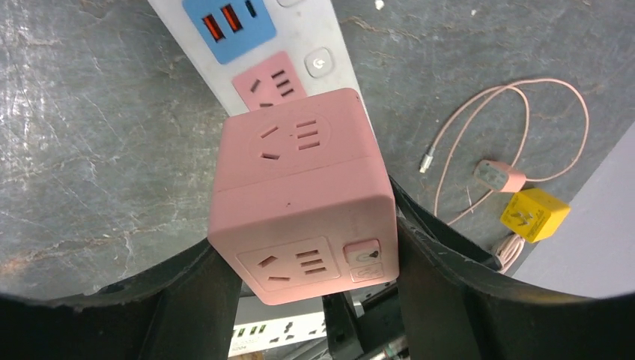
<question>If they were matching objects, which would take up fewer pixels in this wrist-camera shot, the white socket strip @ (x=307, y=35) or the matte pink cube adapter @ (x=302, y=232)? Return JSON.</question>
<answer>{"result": "the white socket strip"}</answer>
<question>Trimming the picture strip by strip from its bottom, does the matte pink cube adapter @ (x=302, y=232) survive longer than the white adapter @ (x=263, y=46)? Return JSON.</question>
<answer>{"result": "no"}</answer>
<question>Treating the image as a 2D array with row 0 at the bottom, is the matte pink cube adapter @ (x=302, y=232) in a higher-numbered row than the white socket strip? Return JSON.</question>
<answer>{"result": "no"}</answer>
